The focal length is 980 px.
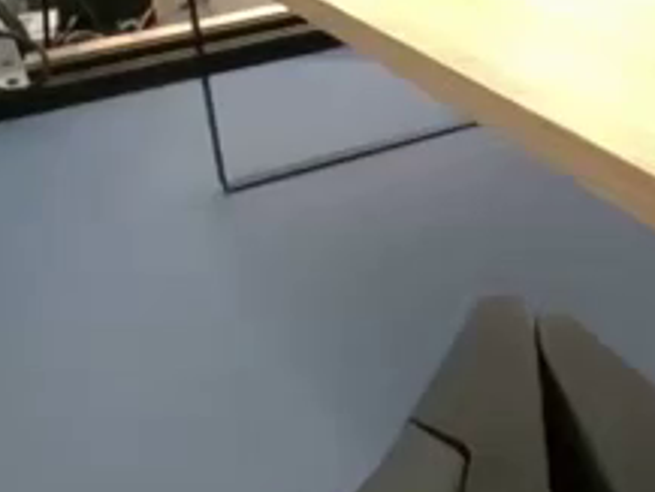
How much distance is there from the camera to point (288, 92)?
2.340 ft

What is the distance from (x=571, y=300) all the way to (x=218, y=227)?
196 mm

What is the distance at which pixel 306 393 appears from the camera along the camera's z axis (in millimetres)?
354

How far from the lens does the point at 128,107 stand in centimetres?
73.6

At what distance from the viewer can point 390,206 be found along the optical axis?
19.65 inches

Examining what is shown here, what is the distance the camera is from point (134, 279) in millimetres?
463

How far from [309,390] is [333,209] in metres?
0.166

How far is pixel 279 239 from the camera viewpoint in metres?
0.483

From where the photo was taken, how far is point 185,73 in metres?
0.781

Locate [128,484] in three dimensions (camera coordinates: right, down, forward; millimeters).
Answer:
(-62, 76, 324)

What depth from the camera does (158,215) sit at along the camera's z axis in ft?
1.740

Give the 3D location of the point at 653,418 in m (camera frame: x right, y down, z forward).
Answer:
(0.026, 0.014, 0.076)

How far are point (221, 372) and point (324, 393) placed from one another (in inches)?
1.81

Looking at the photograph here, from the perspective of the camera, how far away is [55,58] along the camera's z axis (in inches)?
29.96

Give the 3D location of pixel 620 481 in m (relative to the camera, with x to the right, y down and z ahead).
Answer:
(0.021, 0.016, 0.067)

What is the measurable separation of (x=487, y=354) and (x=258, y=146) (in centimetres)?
53.8

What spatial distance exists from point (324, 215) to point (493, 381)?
0.421 metres
